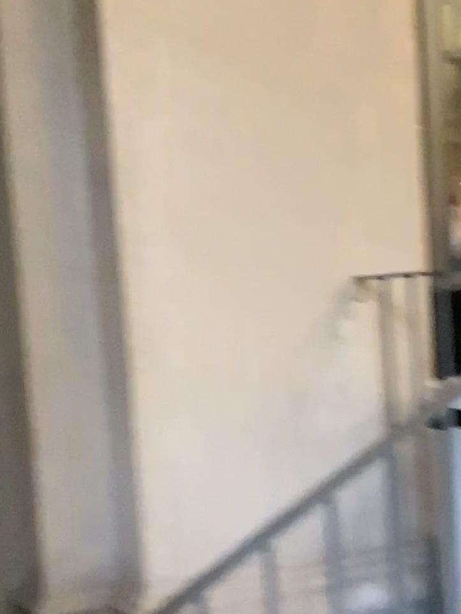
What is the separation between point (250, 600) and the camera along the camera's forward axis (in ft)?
8.05

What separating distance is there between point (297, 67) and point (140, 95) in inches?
17.3

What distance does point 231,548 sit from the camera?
247 centimetres

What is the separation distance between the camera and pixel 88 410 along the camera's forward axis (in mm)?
2443

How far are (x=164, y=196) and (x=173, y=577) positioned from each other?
90 centimetres

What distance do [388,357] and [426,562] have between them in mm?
554

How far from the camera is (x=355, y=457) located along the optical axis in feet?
8.61

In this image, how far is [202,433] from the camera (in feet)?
8.05

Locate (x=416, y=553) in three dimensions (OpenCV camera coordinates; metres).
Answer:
(0.48, 0.63, 2.58)

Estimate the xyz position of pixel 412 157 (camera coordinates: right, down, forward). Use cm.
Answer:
(49, -40, 277)

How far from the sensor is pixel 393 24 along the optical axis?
271 cm

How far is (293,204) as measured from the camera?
258cm

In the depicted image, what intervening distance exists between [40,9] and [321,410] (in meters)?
1.18

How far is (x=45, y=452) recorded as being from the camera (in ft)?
8.12

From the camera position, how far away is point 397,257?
2786 millimetres

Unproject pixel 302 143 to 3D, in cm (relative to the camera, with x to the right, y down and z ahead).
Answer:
(18, -41, 260)
